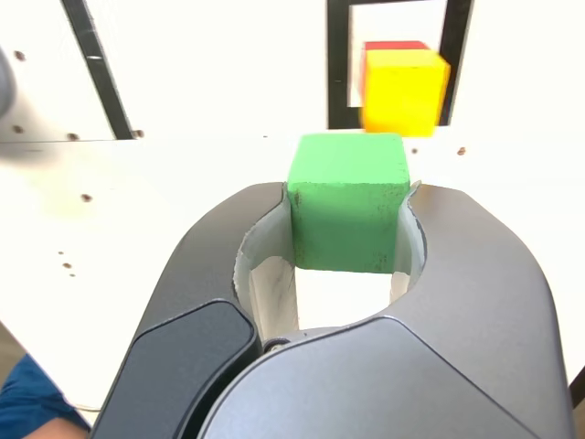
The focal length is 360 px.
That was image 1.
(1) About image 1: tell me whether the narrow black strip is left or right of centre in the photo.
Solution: left
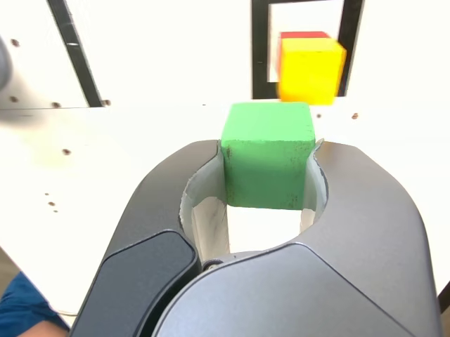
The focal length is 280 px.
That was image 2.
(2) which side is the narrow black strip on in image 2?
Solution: left
